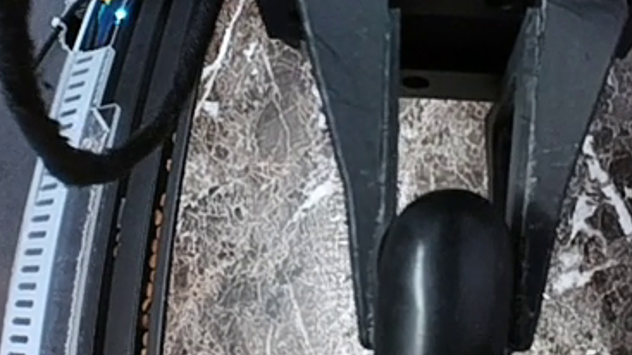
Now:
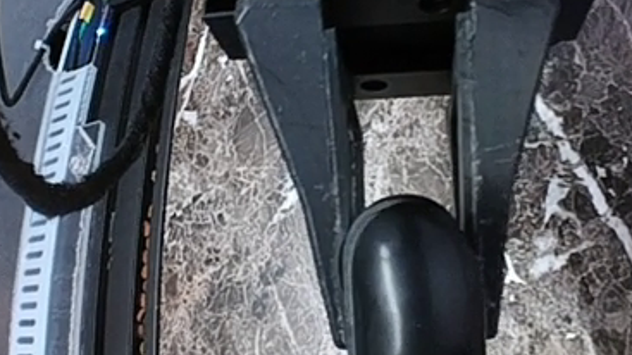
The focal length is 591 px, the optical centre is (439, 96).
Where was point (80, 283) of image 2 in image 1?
[84, 267]
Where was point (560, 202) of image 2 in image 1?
[587, 220]
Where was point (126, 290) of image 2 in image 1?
[132, 279]
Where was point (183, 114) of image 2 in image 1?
[204, 104]
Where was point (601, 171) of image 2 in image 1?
[629, 192]
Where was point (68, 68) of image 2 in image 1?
[84, 48]
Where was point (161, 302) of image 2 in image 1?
[169, 293]
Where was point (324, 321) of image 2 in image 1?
[343, 322]
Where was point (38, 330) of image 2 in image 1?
[36, 311]
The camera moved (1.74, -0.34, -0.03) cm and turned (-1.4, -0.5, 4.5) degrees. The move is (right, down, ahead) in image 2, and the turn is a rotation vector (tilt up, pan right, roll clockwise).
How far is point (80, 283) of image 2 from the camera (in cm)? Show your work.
In image 1: (84, 267)
Lens distortion: too large to triangulate
Depth ≈ 28.2 cm
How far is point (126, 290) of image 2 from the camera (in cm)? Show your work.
In image 1: (132, 279)
Lens distortion: too large to triangulate
Depth ≈ 27.6 cm
